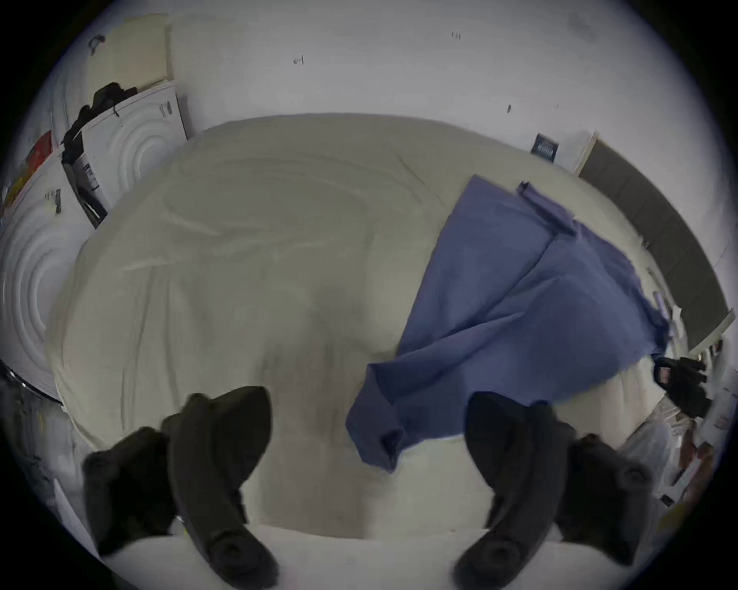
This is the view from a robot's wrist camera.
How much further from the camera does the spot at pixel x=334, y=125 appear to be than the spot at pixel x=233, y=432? The gap is 452 millimeters.
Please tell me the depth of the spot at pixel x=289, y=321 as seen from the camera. The spot at pixel x=289, y=321 sits about 167 millimeters away.
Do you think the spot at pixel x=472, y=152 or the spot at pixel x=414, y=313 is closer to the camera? Closer: the spot at pixel x=414, y=313
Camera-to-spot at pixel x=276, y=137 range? Roughly 432 millimeters.
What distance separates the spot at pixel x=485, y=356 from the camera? Depth: 162 millimeters.
